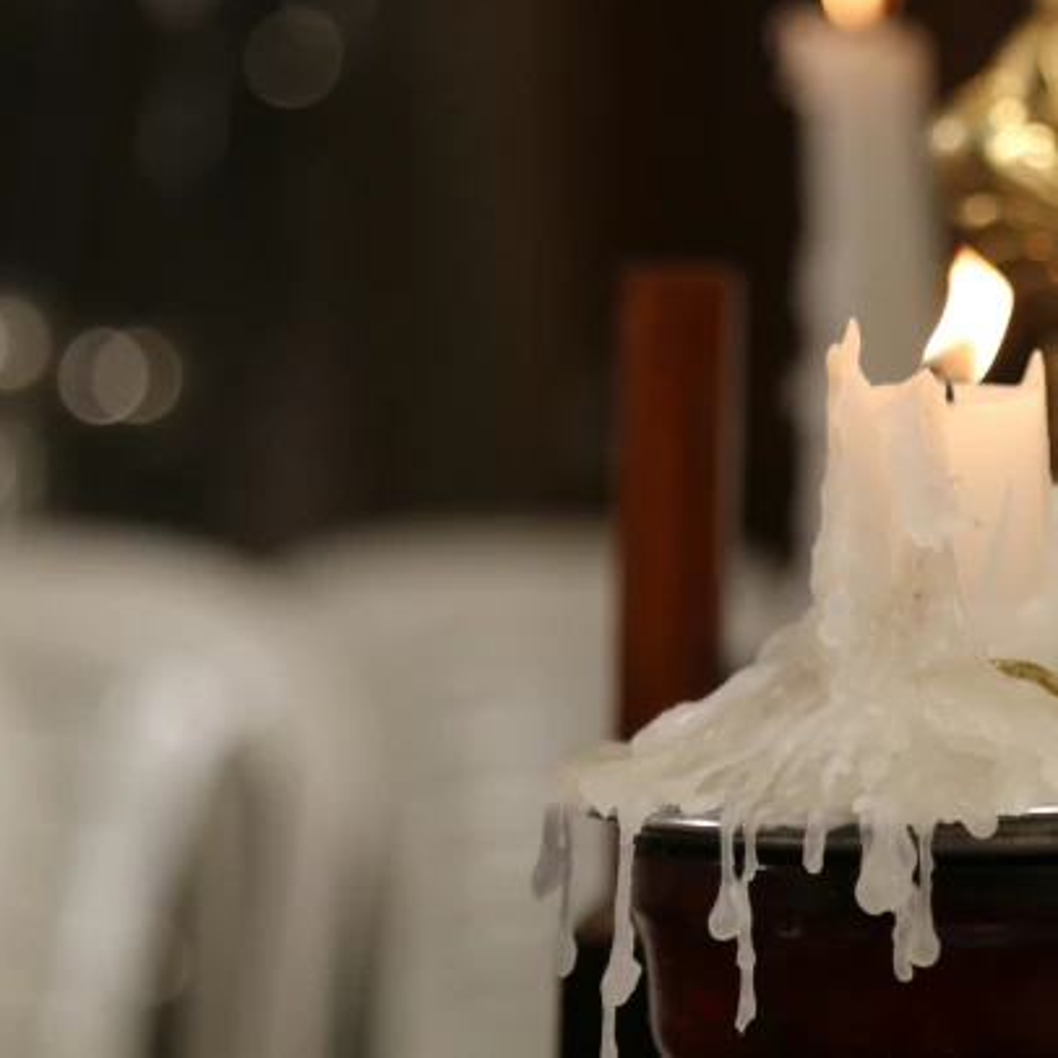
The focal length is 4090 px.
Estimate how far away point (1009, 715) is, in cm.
54.5
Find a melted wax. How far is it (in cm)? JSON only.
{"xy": [889, 723], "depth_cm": 54.2}
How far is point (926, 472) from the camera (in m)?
0.553
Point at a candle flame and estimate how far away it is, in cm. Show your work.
Pixel: (970, 319)
Edge pixels: (957, 381), (983, 259)
Span in pixels = sqrt((983 - 957)^2 + (381 - 259)^2) = 125 px
True span: about 1.8 cm
Depth = focal length * true span / span in pixels = 4090 * 1.8 / 125 = 58.9 cm
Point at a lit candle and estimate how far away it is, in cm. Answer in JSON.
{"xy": [856, 173], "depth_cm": 85.7}
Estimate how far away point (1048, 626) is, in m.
0.570
